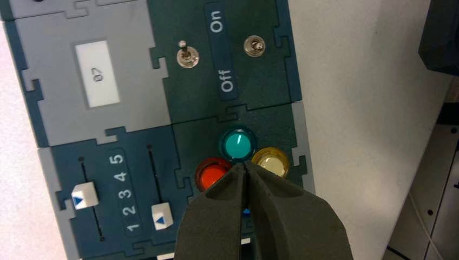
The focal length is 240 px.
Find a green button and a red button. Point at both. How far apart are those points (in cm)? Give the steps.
Green button: at (238, 144), depth ≈ 18.5 cm
Red button: at (214, 167), depth ≈ 18.7 cm
Offset in the image plane ≈ 2.6 cm
Depth offset = 18.7 - 18.5 = 0.2 cm
Distance = √(offset in the image plane² + depth offset²) = √(2.6² + 0.2²) = 2.6 cm
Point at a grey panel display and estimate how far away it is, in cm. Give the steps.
Pixel: (115, 24)
Edge pixels: (30, 90), (149, 55)
Size in pixels = √((149 - 30)² + (90 - 55)²) = 124 px
Real size ≈ 9.5 cm
Distance from the camera = focal length · real size / size in pixels = 240 · 9.5 / 124 = 18.4 cm
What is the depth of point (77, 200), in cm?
17.4
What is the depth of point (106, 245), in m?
0.194
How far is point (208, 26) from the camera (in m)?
0.181
